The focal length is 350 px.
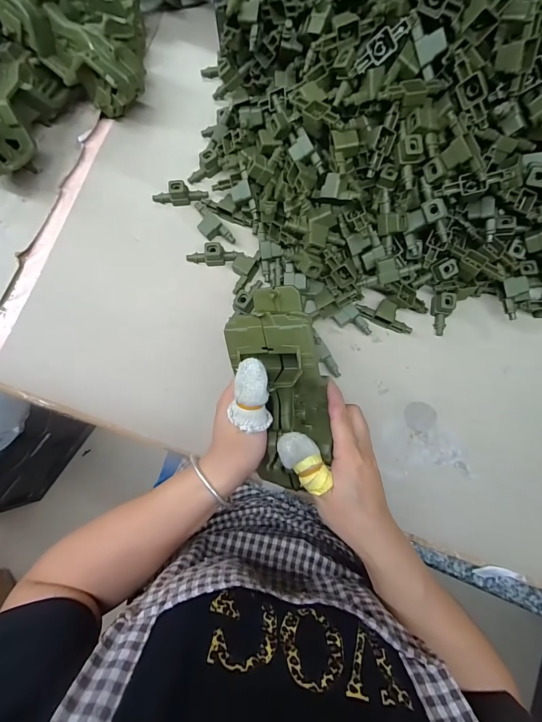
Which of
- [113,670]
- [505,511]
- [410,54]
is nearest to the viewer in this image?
[113,670]

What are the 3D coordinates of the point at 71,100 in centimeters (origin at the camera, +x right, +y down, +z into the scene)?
(-27.1, -35.5, 48.2)

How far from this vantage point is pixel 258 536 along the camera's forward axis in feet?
1.268

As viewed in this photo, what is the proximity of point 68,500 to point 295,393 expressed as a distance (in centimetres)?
114.3

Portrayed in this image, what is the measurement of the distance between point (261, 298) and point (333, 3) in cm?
30.0

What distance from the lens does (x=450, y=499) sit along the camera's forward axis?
1.255 ft

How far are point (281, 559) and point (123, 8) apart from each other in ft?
2.190

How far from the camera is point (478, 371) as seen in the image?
40.3cm

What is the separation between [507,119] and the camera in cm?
33.2

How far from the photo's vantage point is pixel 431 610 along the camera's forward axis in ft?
0.996

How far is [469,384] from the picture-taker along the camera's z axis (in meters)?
0.402

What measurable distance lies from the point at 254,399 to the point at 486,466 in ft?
0.912

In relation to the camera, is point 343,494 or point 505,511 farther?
point 505,511

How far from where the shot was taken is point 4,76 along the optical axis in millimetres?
420

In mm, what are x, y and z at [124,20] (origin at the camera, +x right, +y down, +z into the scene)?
(-177, -414, 430)

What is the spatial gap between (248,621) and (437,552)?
0.229 m

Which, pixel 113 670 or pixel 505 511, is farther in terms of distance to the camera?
pixel 505 511

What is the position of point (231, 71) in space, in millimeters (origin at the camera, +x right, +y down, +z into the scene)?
(-49, -365, 447)

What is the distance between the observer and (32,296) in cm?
43.5

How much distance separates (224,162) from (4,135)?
253mm

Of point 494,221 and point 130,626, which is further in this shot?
point 494,221

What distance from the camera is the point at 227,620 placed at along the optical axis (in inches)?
9.58

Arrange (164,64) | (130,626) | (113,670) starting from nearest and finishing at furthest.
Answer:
1. (113,670)
2. (130,626)
3. (164,64)
